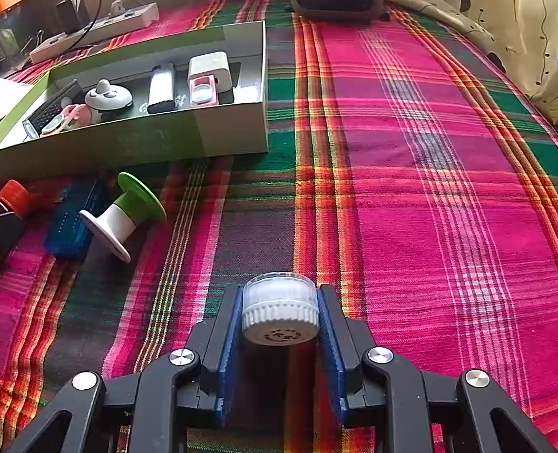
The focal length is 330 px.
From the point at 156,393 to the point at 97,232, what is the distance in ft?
0.305

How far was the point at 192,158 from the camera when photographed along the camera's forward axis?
0.623 ft

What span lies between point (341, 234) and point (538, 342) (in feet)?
0.361

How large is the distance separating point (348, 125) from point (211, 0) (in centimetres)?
46.7

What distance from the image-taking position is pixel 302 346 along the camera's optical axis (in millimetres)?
119

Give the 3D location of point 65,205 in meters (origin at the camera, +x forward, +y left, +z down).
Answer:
(0.158, 0.124, -0.011)

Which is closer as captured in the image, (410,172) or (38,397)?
(38,397)

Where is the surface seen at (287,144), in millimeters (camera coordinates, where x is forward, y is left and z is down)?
(191, -5, -49)

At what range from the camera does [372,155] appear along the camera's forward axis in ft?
0.592

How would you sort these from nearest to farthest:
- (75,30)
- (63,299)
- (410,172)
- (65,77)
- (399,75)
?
(63,299) < (410,172) < (399,75) < (65,77) < (75,30)

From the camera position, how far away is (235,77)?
0.247m

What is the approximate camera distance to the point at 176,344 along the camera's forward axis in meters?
0.122

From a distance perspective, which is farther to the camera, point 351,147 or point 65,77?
point 65,77

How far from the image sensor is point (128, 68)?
0.268 meters

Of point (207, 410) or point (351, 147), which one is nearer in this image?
point (207, 410)

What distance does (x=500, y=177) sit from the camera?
16.3 cm

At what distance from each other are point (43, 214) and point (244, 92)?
17.0 centimetres

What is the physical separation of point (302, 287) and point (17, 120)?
0.303m

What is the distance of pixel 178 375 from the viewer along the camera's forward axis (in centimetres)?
7.1

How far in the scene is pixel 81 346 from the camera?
4.75 inches

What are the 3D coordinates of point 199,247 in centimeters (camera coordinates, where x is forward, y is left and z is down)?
(15.1, 3.8, 1.0)

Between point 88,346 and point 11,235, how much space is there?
90mm

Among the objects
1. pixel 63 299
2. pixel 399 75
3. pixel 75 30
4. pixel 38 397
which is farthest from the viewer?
pixel 75 30
